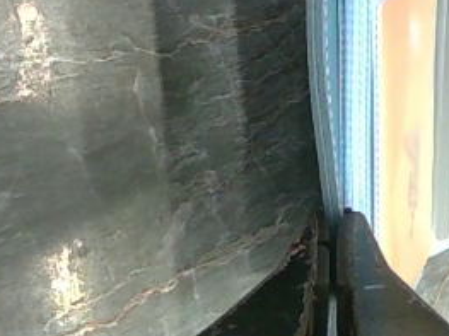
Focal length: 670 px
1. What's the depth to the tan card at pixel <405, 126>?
Seen from the camera, the tan card at pixel <405, 126> lies at a depth of 15.6 cm.
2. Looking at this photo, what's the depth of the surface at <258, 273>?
Measured from the camera, the surface at <258, 273> is 19.0 cm away.
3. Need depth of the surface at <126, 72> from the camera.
The surface at <126, 72> sits 15.4 cm from the camera.
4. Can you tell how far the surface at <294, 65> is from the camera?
In camera coordinates, the surface at <294, 65> has a depth of 17.8 cm.
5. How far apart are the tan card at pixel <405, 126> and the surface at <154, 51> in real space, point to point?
The tan card at pixel <405, 126> and the surface at <154, 51> are 6.1 cm apart.
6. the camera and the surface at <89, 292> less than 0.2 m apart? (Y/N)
Y
